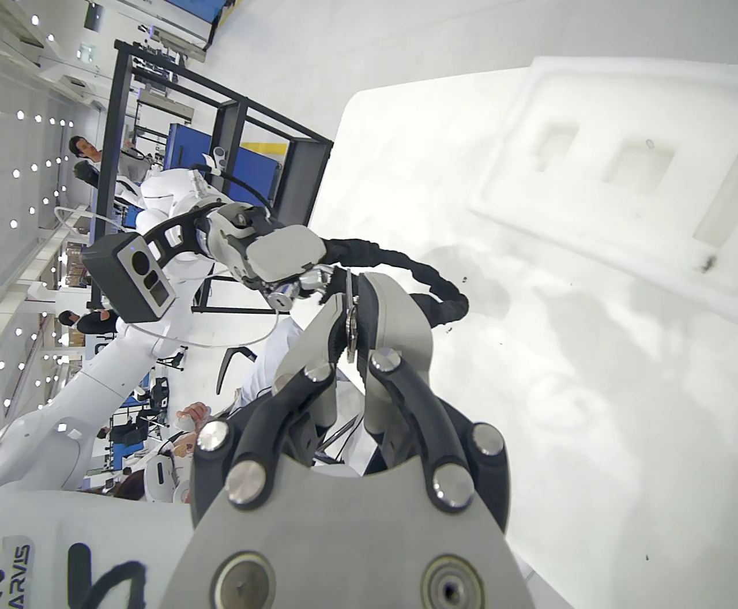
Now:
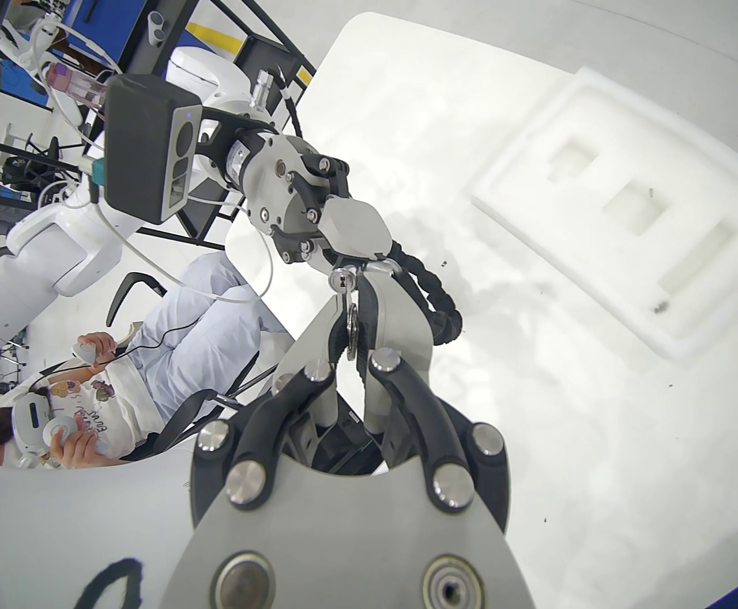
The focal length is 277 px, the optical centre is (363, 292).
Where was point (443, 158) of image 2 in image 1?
[441, 184]
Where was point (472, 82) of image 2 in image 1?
[451, 112]
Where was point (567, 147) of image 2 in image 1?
[546, 134]
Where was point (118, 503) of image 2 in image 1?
hidden
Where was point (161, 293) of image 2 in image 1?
[253, 359]
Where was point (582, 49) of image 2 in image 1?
[588, 32]
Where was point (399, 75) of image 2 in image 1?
[392, 131]
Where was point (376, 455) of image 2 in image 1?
hidden
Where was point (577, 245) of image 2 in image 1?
[586, 223]
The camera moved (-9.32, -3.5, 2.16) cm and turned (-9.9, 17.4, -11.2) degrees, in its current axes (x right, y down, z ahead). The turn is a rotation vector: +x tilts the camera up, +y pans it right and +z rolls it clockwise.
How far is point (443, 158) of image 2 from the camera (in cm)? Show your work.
Match in image 1: (441, 184)
Lens distortion: small
With the camera's turn undone = (441, 184) rotated by (9.9, -17.4, 11.2) degrees = (383, 142)
Shift in x = 383 - 443 = -60 px
Pixels from centre = 383 - 363 = 20 px
Depth = (focal length × move right - pixels from centre × move ahead) / shift = (277 × (-9.32) - 20 × 2.16) / (-60) = (-2581.64 - 43.2) / (-60) = -2624.84 / (-60) = 43.7 cm
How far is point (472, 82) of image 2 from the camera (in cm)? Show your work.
Match in image 1: (451, 112)
Lens distortion: too large to triangulate
Depth by eye ≈ 41.9 cm
